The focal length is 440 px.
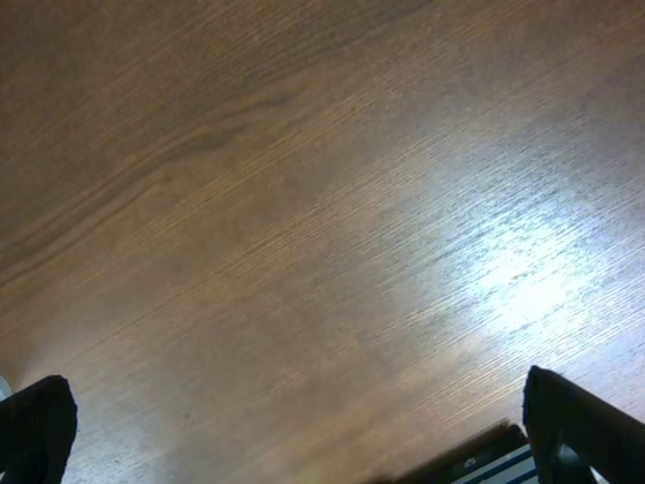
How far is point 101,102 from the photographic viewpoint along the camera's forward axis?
26.9 cm

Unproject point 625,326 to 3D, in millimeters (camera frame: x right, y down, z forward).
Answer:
(235, 66, 362)

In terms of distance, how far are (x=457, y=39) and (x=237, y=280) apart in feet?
0.714

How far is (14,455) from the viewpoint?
0.233 feet

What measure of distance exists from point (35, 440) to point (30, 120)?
0.856ft

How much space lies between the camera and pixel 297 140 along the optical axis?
0.955 feet

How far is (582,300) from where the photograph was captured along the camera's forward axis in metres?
0.351

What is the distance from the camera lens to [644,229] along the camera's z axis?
340 mm

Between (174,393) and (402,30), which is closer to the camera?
(402,30)

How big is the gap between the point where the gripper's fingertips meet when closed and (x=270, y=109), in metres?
0.226

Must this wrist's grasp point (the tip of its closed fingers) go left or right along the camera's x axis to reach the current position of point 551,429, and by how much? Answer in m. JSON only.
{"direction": "right", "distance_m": 0.053}

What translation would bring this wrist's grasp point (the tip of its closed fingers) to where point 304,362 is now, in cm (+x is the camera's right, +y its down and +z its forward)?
(-0.5, 5.9, 24.3)

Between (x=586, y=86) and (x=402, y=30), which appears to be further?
(x=586, y=86)

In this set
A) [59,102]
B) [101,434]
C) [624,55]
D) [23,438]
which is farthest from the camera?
[101,434]

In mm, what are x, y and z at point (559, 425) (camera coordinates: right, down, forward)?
(44, 34, 86)

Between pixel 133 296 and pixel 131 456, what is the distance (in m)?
0.143

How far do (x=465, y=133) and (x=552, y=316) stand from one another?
161 millimetres

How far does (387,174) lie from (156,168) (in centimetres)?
15.7

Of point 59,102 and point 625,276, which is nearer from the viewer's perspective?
point 59,102

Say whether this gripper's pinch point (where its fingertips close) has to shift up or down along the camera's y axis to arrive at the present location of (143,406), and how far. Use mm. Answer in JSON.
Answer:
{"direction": "down", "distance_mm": 96}

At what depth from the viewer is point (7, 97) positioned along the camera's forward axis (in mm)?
260

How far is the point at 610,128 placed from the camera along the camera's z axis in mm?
315

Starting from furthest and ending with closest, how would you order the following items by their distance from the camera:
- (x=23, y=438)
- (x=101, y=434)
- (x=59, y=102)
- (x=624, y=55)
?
(x=101, y=434) > (x=624, y=55) > (x=59, y=102) > (x=23, y=438)

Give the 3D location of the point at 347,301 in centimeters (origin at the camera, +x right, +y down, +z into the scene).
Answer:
(1.8, 4.4, 32.8)

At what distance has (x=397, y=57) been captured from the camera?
0.934 feet

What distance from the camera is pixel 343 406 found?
353 mm

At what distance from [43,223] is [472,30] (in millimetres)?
313
